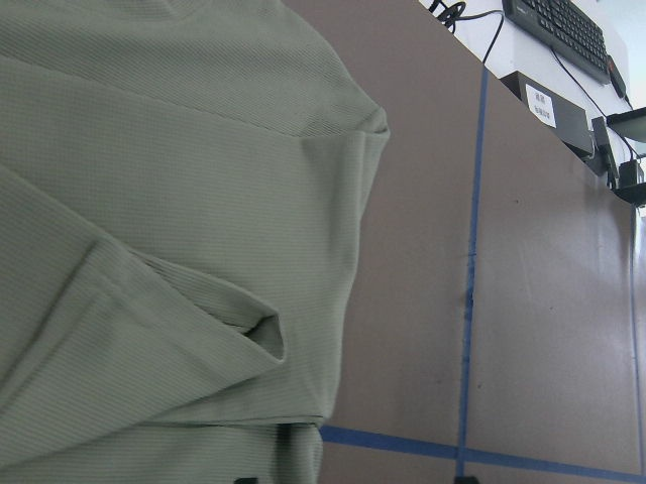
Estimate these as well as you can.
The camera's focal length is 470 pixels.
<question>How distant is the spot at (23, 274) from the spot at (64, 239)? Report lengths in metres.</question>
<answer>Just about 0.023 metres.</answer>
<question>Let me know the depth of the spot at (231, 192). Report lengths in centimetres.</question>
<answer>The spot at (231, 192) sits about 28.2 centimetres away.</answer>
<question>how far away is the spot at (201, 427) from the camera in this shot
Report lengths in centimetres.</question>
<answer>Estimated at 24.6 centimetres.</answer>
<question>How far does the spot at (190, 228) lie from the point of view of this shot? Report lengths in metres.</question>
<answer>I'd estimate 0.261 metres.</answer>
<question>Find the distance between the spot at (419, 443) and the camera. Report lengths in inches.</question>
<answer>13.9 inches.</answer>
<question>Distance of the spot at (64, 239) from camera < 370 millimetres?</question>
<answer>Yes.</answer>
